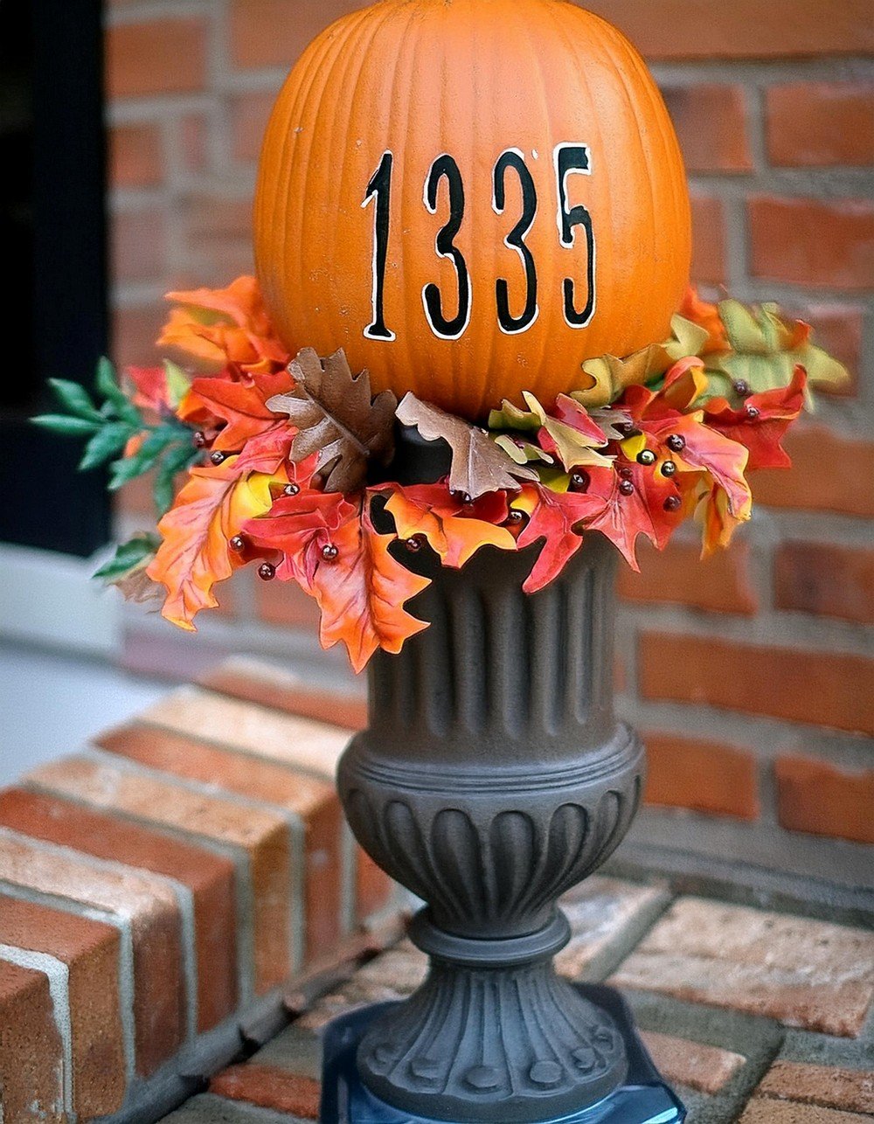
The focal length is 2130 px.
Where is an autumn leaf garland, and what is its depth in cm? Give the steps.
Position in the image: (492, 491)
Edges: (82, 463), (841, 373)
Size in the image = √((841 − 82)² + (463 − 373)²) = 764 px
True size ≈ 40.8 cm
Depth = focal length × true size / size in the image = 2130 × 40.8 / 764 = 113.7 cm
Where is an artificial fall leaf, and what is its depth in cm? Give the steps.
Position in the image: (205, 535)
Edges: (165, 616), (237, 459)
Size in the image = √((237 − 165)² + (616 − 459)²) = 173 px
True size ≈ 9.1 cm
Depth = focal length × true size / size in the image = 2130 × 9.1 / 173 = 112.0 cm
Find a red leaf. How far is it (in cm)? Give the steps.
Position in the image: (365, 592)
Edges: (365, 492), (365, 663)
Size in the image = 663 − 492 = 171 px
True size ≈ 8.8 cm
Depth = focal length × true size / size in the image = 2130 × 8.8 / 171 = 109.6 cm
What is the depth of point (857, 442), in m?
1.477
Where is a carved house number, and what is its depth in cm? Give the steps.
Position in the image: (512, 240)
Edges: (373, 263), (591, 220)
Size in the image = √((591 − 373)² + (263 − 220)²) = 222 px
True size ≈ 11.8 cm
Depth = focal length × true size / size in the image = 2130 × 11.8 / 222 = 113.2 cm
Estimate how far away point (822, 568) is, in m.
1.502
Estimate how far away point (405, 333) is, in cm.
114.2
